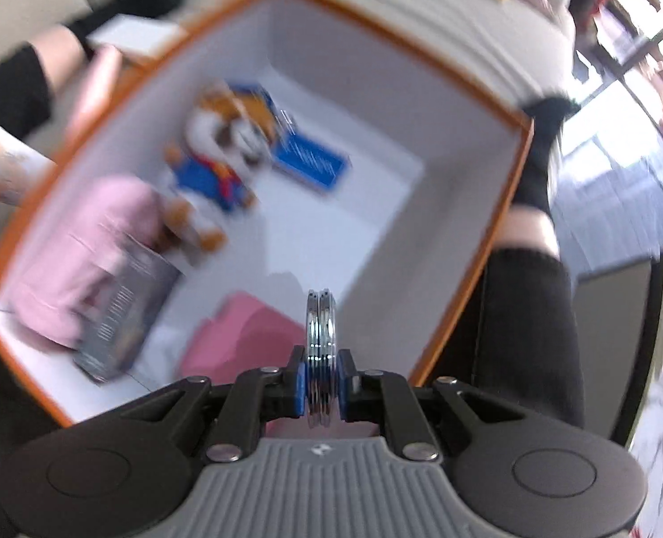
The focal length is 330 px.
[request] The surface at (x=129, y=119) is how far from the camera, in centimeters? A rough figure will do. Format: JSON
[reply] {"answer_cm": 17}
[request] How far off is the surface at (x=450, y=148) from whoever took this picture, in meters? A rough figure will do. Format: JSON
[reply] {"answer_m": 0.27}
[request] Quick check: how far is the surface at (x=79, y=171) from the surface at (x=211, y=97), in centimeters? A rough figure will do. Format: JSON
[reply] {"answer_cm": 11}
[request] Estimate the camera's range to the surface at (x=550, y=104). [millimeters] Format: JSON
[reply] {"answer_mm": 311}
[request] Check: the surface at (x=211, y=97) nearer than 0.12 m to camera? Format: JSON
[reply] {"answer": false}
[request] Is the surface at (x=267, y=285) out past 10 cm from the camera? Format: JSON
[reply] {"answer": true}
